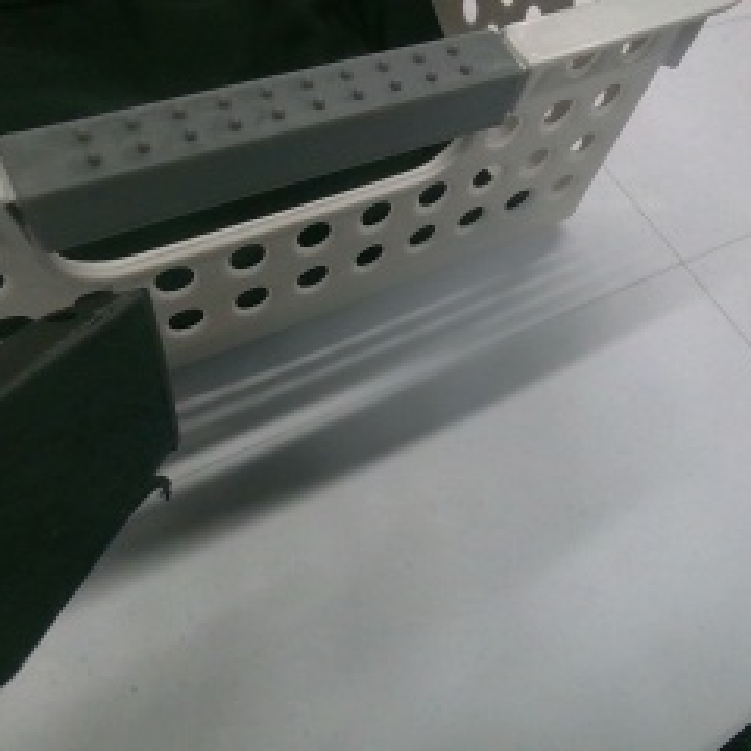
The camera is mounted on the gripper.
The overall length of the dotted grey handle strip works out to 78 mm.
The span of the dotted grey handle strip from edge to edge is 15 mm.
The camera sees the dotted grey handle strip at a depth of 96 mm.
